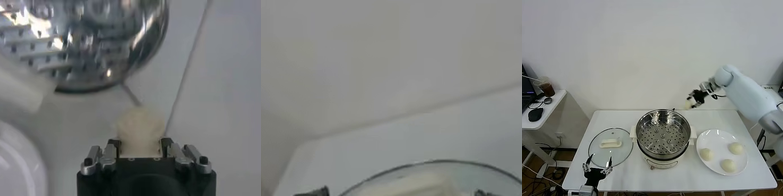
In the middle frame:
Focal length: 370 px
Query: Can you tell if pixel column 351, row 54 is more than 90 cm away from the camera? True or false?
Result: false
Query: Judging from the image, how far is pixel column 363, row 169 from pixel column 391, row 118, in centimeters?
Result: approx. 16.8 cm
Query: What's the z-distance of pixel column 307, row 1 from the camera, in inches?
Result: approx. 25.2 in
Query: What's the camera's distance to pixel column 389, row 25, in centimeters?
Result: approx. 65.2 cm
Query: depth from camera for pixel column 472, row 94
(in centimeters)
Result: approx. 69.0 cm
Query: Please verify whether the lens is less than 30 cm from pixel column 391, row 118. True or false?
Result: false
